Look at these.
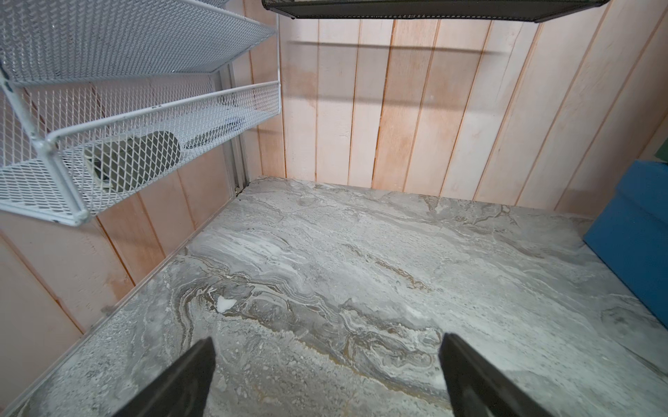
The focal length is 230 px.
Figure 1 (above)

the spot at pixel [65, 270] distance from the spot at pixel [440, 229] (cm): 46.5
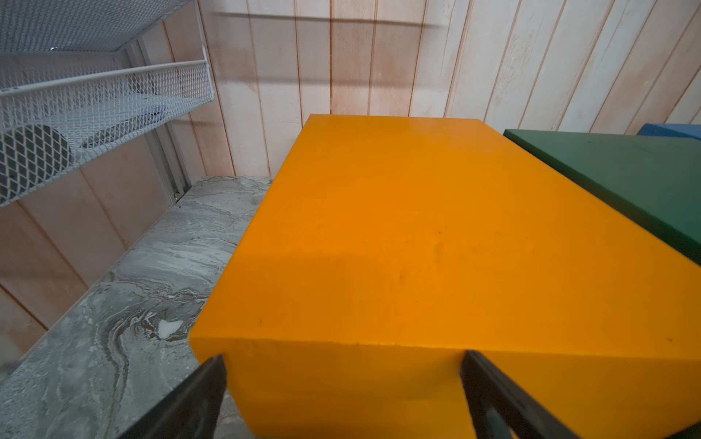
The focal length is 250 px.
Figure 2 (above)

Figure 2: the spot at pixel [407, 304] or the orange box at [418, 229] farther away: orange box at [418, 229]
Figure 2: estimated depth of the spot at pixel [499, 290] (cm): 10.9
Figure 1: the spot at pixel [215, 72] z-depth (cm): 37.8
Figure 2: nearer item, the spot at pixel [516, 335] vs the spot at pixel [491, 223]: spot at pixel [516, 335]
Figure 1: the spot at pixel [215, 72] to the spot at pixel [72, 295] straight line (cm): 33.5
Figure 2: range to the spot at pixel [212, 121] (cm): 42.1
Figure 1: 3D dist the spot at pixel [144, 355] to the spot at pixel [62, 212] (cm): 13.7
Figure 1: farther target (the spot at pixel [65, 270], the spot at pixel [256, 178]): spot at pixel [256, 178]
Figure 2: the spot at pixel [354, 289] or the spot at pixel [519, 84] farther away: spot at pixel [519, 84]
